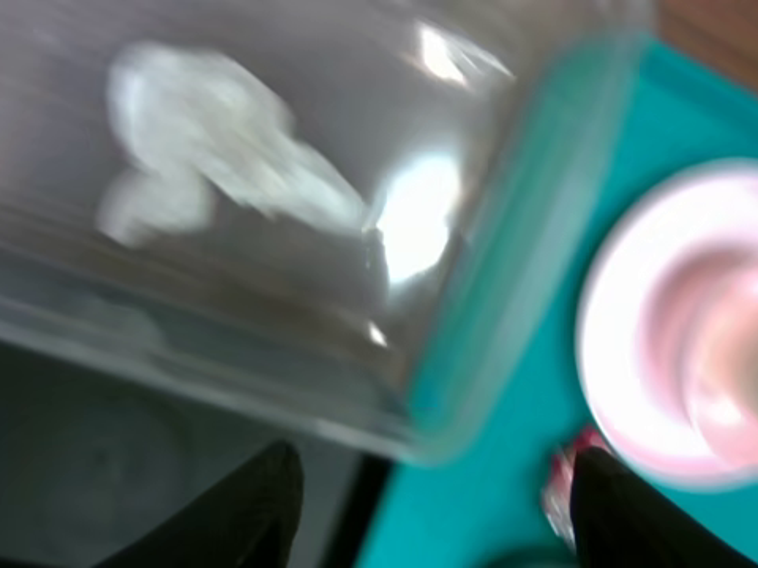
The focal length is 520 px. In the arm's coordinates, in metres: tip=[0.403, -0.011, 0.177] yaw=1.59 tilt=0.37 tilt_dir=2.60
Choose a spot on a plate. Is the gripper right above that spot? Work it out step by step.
Plate: at (645, 347)
Going straight down, the gripper lands at: (368, 301)
Gap right in the image ≈ 0.160 m
Gap up in the image ≈ -0.031 m
Image right, in the arm's axes = (cos(yaw), sin(yaw)) = (cos(1.59), sin(1.59)) = (-0.019, 1.000)
Image up, in the arm's axes = (-sin(yaw), cos(yaw)) = (-1.000, -0.019)
Move = gap right · image right + gap up · image up = 0.160 · (-0.019, 1.000) + (-0.031) · (-1.000, -0.019) = (0.028, 0.161) m
New position = tip + move = (0.403, -0.011) + (0.028, 0.161) = (0.431, 0.150) m
Distance to move = √(0.028² + 0.161²) = 0.163 m
Lined up (within 0.02 m)? 0.163 ≥ 0.02, so no
